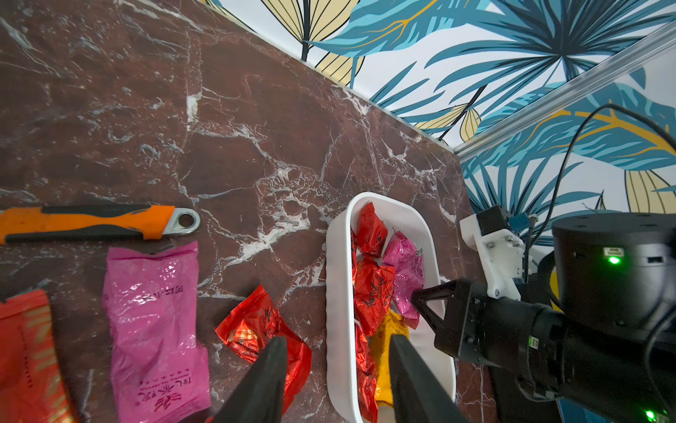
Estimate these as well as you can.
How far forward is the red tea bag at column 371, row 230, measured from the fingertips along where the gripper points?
0.196 meters

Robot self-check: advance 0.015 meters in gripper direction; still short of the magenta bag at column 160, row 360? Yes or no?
Yes

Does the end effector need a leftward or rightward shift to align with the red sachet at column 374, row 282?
Right

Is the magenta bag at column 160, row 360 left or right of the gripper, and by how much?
Left: 0.119 meters

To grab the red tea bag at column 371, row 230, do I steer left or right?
Right

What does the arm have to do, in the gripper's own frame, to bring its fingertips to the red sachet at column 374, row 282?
Right: 0.046 meters; down: 0.117 meters; forward: 0.159 meters

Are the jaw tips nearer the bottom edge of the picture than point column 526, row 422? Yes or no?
No

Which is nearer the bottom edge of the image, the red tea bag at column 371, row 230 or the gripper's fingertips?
The gripper's fingertips

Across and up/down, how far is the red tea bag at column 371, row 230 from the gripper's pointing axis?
Right: 0.044 meters; down: 0.069 meters

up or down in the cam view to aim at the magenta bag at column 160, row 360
Down

